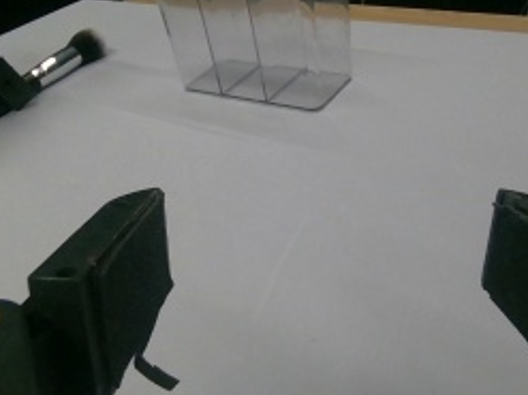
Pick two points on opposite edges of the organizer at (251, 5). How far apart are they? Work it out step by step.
Real span ≈ 13.2 cm
Edge pixels: (167, 29), (349, 29)
Span in the image = 349 - 167 = 182 px
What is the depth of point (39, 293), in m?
0.065
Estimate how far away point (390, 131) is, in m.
0.294
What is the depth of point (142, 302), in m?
0.085
